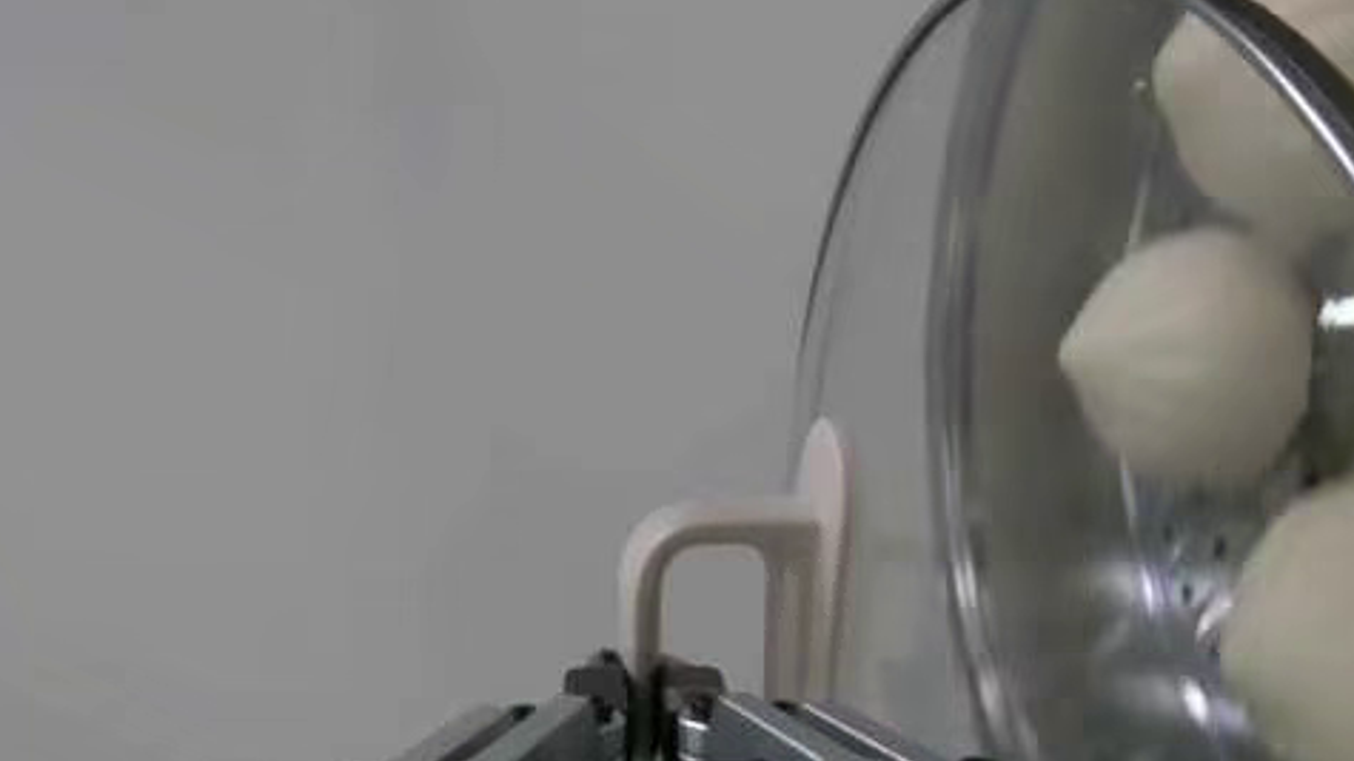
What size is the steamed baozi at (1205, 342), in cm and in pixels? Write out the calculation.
Actual size ≈ 7.1 cm
Edge pixels: (1126, 462), (1267, 251)
Size in pixels = √((1267 − 1126)² + (462 − 251)²) = 254 px
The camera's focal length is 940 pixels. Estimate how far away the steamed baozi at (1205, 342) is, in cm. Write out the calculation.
Distance = focal length × actual size / size in pixels = 940 × 7.1 / 254 = 26.3 cm
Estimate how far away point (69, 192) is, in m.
0.585
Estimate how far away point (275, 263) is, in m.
0.569
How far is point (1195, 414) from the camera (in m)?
0.267
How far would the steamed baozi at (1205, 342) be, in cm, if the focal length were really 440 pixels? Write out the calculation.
Distance = focal length × actual size / size in pixels = 440 × 7.1 / 254 = 12.3 cm
